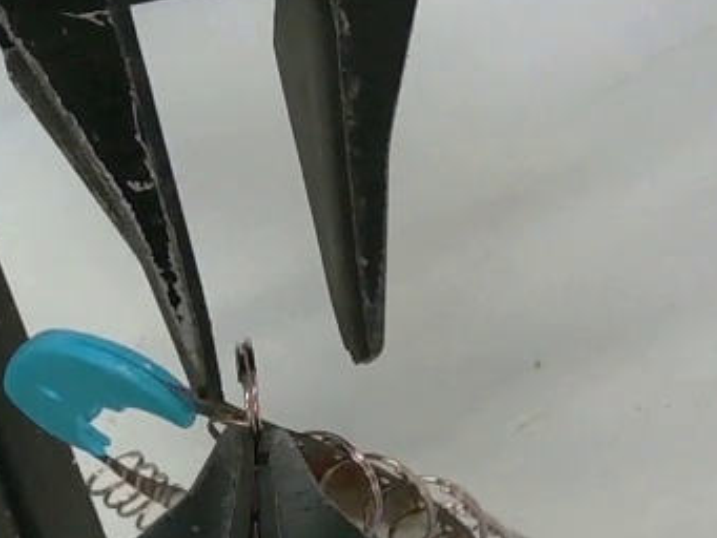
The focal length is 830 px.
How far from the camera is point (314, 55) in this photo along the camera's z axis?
0.434 ft

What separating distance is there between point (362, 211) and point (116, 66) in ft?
0.145

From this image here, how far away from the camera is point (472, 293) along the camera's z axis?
469 mm

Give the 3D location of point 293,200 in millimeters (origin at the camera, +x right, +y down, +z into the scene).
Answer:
(-39, -39, 485)

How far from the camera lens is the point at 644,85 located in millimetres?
547

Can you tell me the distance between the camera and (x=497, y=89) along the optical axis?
0.535m

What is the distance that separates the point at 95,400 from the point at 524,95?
431 mm

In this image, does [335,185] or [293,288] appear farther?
[293,288]

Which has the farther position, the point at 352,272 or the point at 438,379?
the point at 438,379

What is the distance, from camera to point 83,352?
0.482 feet

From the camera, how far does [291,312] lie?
0.454 metres

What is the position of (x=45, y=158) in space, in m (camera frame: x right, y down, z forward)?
(-0.188, -0.067, 0.484)

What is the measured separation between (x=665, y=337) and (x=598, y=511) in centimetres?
10.8

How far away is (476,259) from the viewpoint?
480mm

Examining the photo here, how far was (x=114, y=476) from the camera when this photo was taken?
0.404 metres

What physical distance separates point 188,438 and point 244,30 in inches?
10.61

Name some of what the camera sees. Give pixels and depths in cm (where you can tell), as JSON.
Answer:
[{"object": "keys", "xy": [423, 520]}, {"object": "bright blue strap", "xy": [85, 385], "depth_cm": 15.2}, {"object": "keyring", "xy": [251, 385]}]

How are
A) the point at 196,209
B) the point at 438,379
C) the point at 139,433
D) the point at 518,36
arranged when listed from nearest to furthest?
the point at 139,433 < the point at 438,379 < the point at 196,209 < the point at 518,36
